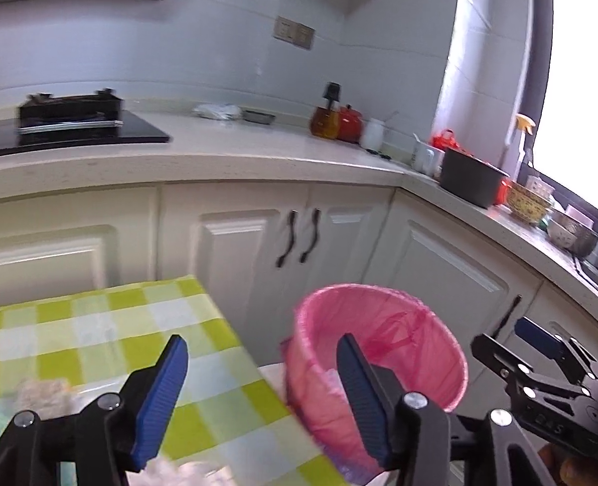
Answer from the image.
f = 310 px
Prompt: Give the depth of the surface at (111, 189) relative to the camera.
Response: about 357 mm

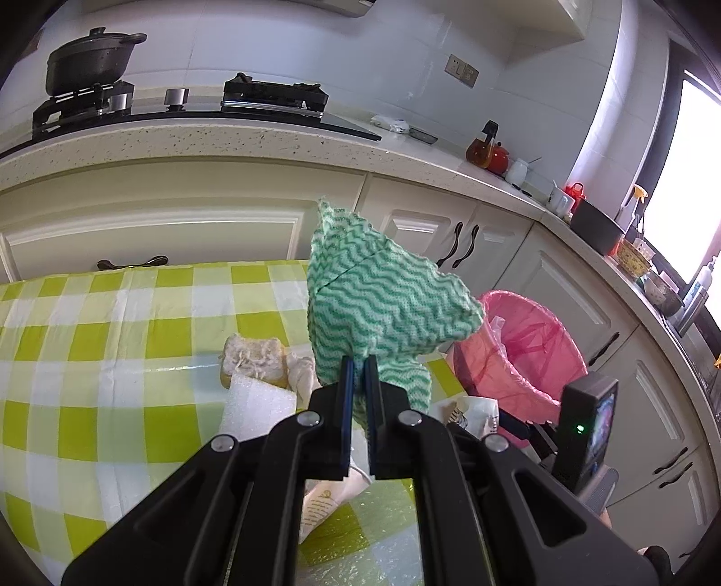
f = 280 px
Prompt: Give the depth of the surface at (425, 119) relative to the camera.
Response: about 939 mm

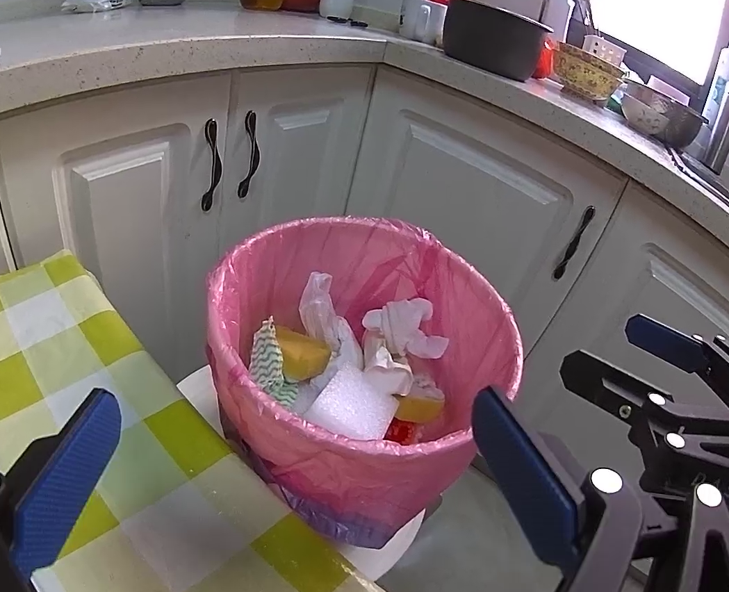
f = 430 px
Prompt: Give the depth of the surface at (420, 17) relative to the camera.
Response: about 674 mm

